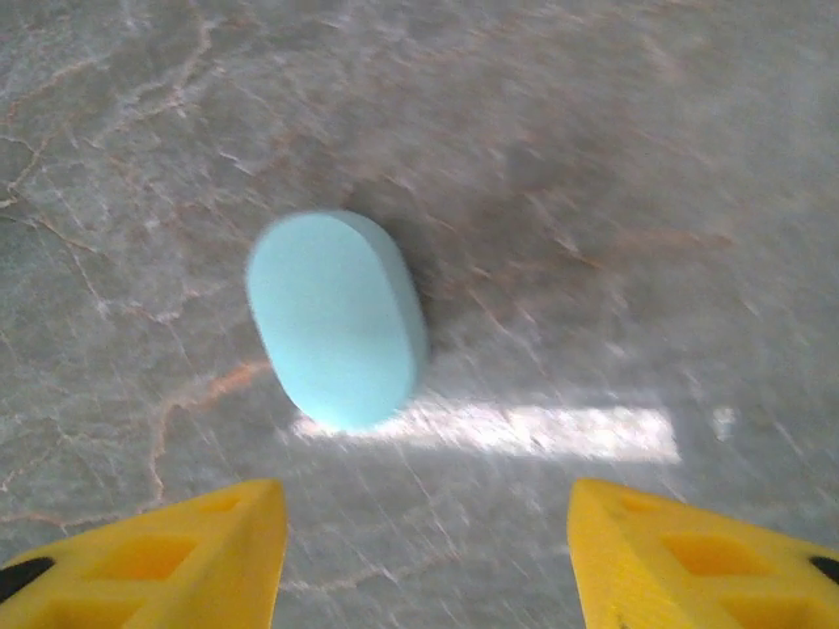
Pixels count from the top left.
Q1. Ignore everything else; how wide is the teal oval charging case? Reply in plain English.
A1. Somewhere near 4.3 cm.

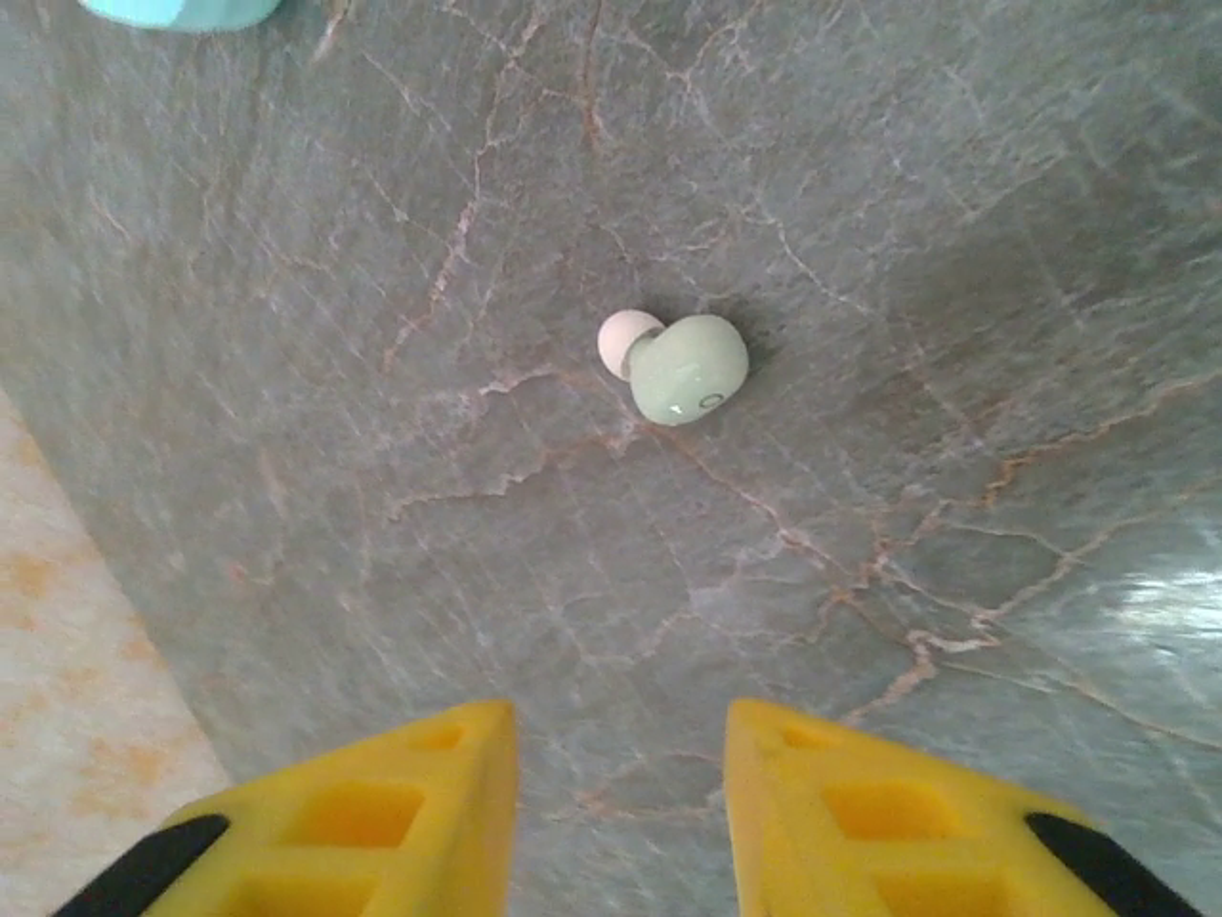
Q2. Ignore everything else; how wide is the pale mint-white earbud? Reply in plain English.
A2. Somewhere near 1.7 cm.

